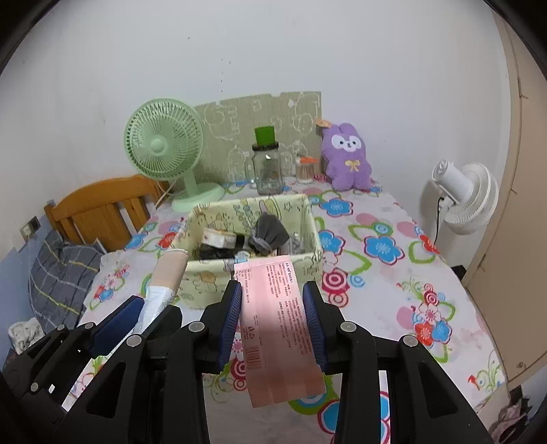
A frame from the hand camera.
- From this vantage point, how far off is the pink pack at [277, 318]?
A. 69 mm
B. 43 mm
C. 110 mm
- C
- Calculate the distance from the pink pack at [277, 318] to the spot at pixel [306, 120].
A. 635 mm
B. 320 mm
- A
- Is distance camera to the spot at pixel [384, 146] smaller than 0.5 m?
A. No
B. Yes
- A
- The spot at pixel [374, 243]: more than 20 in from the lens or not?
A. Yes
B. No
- B
